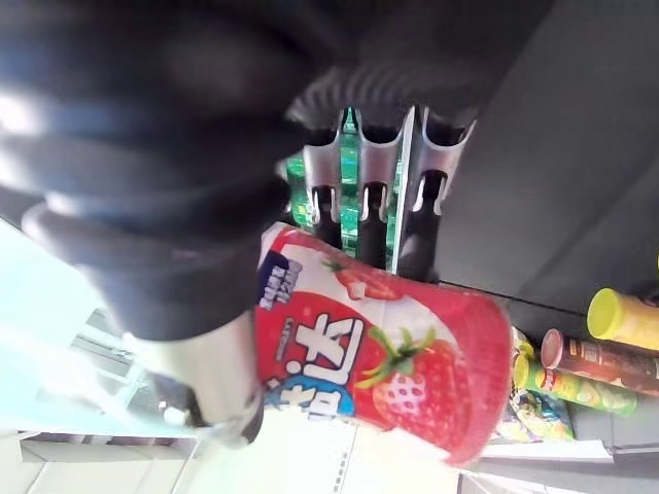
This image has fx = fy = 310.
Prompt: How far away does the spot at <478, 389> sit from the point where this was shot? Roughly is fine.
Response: ~0.09 meters

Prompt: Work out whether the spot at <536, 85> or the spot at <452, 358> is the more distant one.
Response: the spot at <536, 85>

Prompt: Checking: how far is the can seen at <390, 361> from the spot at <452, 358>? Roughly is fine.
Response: ~0.02 meters

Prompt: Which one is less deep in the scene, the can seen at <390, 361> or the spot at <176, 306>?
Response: the spot at <176, 306>

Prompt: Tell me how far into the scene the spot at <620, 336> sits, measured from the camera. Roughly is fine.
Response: ~0.39 meters

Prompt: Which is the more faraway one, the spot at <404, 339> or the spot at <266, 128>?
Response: the spot at <404, 339>

